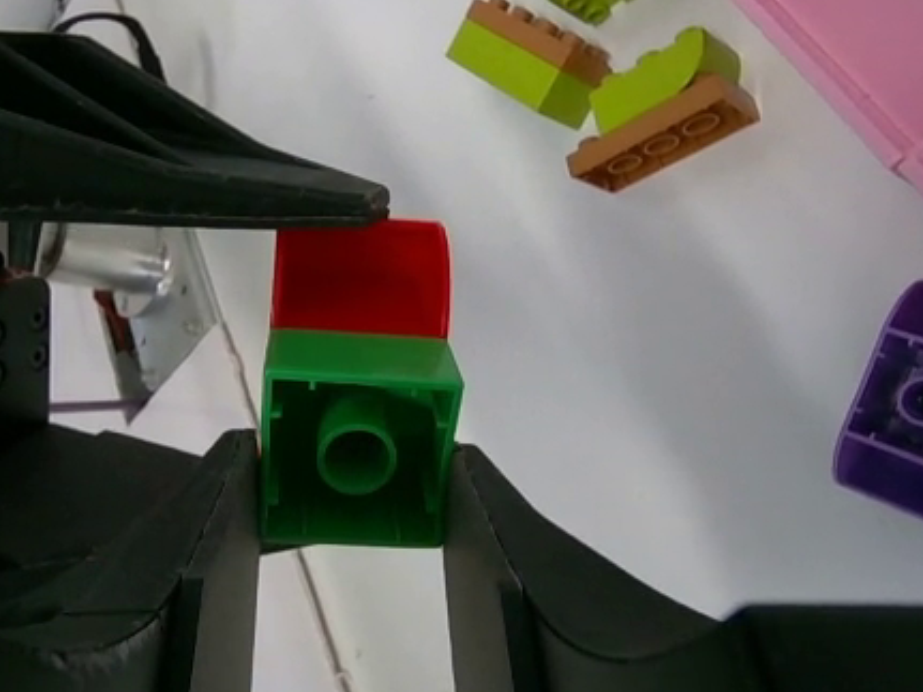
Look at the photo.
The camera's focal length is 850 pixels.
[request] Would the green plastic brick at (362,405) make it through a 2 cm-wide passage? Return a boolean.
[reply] False
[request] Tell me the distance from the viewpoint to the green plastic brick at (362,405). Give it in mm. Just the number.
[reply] 137
